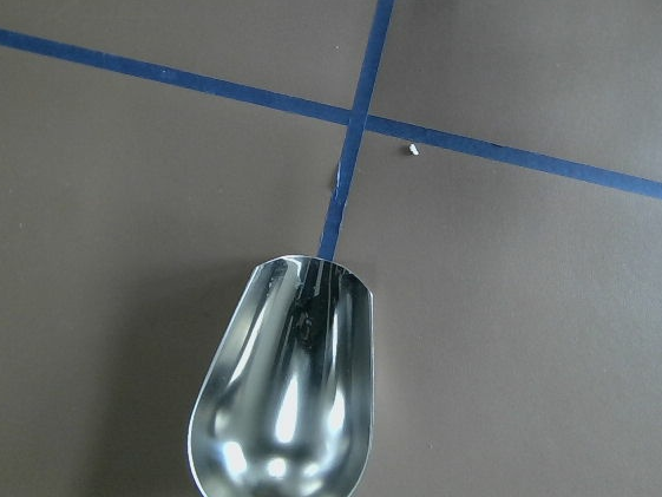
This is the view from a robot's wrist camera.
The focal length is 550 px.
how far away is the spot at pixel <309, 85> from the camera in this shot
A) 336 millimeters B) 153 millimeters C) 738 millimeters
A)
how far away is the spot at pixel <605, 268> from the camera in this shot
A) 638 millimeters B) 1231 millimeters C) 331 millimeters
C)
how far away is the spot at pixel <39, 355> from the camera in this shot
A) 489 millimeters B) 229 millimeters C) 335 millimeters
C)
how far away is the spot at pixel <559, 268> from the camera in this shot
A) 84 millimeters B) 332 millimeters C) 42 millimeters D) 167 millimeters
B)
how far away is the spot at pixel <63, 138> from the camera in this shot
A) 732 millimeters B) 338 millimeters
B)
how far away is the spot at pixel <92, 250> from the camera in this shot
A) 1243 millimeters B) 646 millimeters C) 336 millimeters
C)
